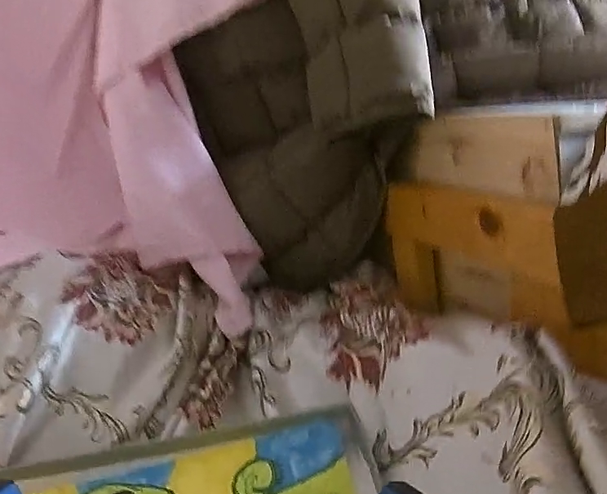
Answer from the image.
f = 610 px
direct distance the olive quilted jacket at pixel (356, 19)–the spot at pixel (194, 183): 26.3 centimetres
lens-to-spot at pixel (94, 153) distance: 89.7 centimetres
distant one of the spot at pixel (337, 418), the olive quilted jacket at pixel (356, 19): the olive quilted jacket at pixel (356, 19)
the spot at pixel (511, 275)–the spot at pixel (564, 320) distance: 7.3 centimetres
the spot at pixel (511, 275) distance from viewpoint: 47.7 centimetres
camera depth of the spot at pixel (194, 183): 67.5 centimetres
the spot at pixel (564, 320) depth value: 41.3 centimetres
